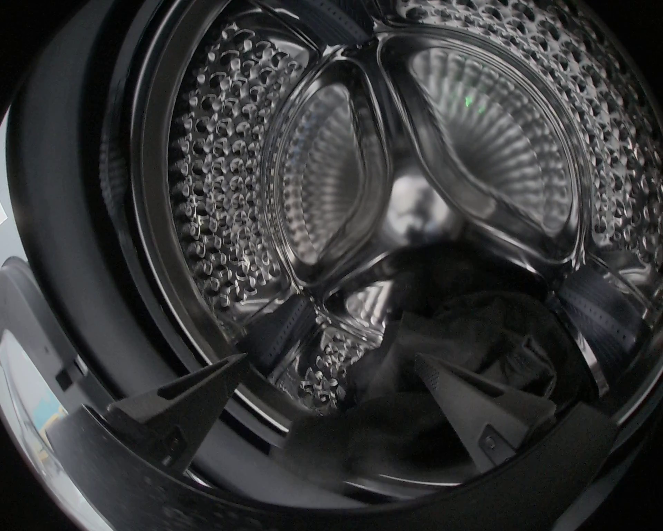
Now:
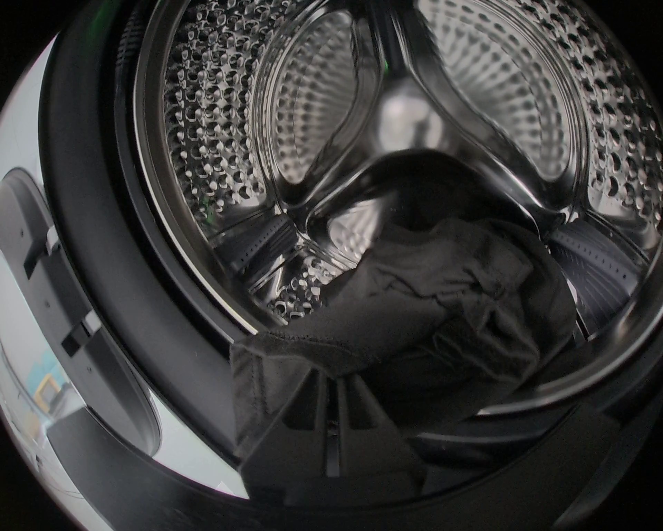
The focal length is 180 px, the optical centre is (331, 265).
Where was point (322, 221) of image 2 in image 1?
[340, 298]
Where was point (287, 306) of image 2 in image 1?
[314, 388]
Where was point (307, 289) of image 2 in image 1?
[332, 366]
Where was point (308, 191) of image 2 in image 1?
[324, 271]
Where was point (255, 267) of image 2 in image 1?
[281, 356]
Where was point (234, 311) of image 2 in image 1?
[282, 426]
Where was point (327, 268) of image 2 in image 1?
[347, 341]
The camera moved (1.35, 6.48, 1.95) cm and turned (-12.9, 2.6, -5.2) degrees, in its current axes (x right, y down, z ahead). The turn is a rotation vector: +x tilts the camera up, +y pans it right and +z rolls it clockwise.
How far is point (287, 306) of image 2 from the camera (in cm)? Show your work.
In image 1: (314, 388)
Lens distortion: too large to triangulate
Depth by eye ≈ 25.4 cm
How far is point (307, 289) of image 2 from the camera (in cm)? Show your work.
In image 1: (332, 366)
Lens distortion: too large to triangulate
Depth by eye ≈ 28.7 cm
